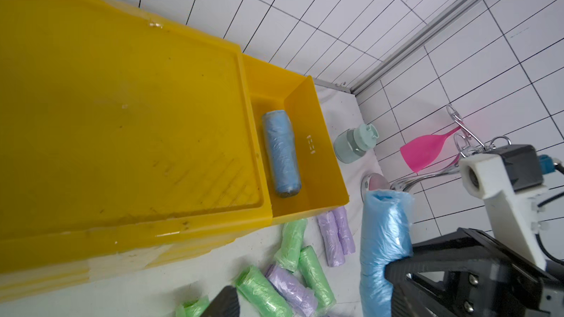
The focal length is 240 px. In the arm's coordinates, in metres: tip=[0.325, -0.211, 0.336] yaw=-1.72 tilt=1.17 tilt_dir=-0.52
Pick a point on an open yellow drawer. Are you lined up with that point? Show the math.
Open yellow drawer: at (299, 106)
Going straight down, the gripper lands at: (144, 310)
Gap right in the picture ≈ 0.094 m
Gap up in the picture ≈ 0.248 m
Picture right, in the arm's axes = (cos(yaw), sin(yaw)) = (cos(-1.72), sin(-1.72)) = (-0.149, -0.989)
Picture up, in the arm's axes = (-sin(yaw), cos(yaw)) = (0.989, -0.149)
Move = gap right × picture right + gap up × picture up = 0.094 × (-0.149, -0.989) + 0.248 × (0.989, -0.149) = (0.231, -0.130) m
Target = tip + move = (0.325, -0.211) + (0.231, -0.130) = (0.556, -0.341) m
Distance to move = √(0.231² + (-0.130)²) = 0.265 m
Lined up (within 0.02 m)? 0.265 ≥ 0.02, so no
